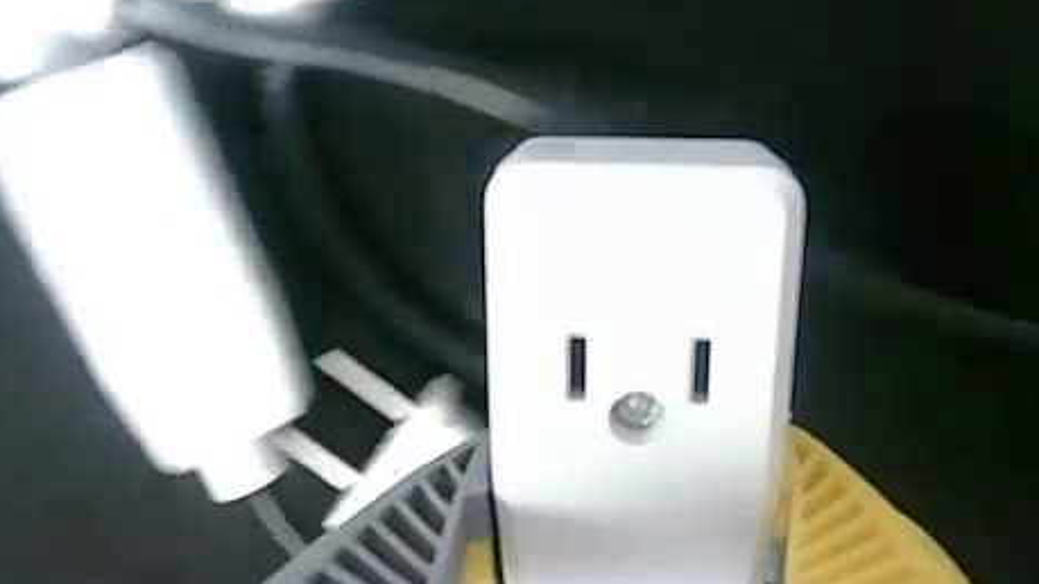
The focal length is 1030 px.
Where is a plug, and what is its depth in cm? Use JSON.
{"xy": [643, 256], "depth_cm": 9.8}
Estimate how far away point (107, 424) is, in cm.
16.0
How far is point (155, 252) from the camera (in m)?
0.126
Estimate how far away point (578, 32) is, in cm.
14.0
